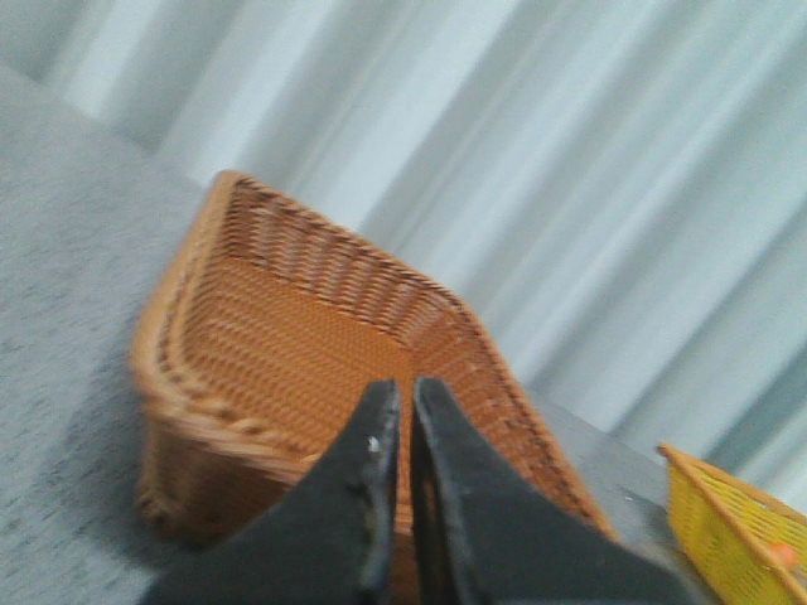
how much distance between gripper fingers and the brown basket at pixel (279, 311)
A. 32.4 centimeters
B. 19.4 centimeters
A.
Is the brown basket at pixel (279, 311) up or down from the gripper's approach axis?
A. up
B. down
B.
